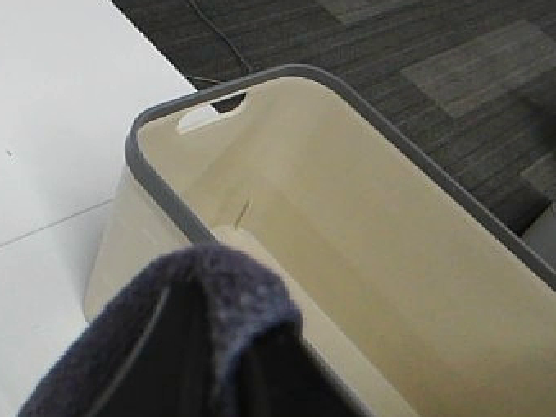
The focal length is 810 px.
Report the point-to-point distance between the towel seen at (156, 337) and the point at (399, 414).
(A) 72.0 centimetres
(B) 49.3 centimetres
(A) 72.0 centimetres
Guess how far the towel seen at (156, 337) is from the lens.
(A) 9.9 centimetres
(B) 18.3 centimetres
(A) 9.9 centimetres
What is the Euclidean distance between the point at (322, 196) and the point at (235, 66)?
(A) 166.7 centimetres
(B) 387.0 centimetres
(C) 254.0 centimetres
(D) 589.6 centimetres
(A) 166.7 centimetres
